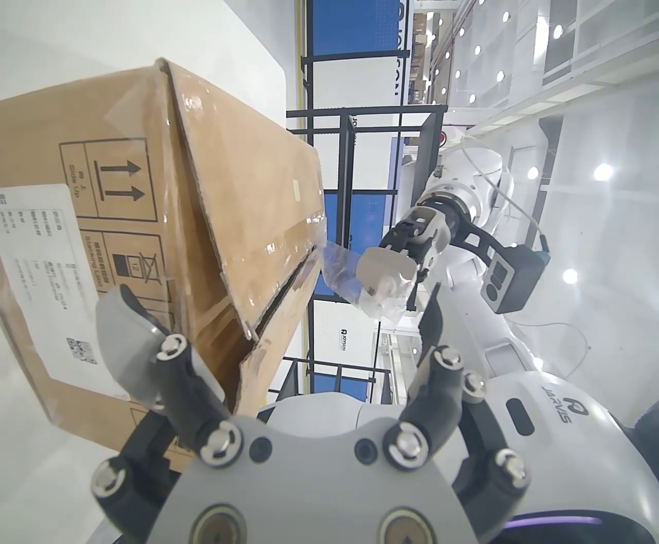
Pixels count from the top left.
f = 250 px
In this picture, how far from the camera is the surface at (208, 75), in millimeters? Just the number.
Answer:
340
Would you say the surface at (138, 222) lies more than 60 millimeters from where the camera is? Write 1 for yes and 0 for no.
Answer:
1
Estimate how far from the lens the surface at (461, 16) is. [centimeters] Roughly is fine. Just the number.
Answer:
382
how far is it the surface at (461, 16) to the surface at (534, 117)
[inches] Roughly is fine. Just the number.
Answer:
85
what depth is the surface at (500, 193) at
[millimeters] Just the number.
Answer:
324
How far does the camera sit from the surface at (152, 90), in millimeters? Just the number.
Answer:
92
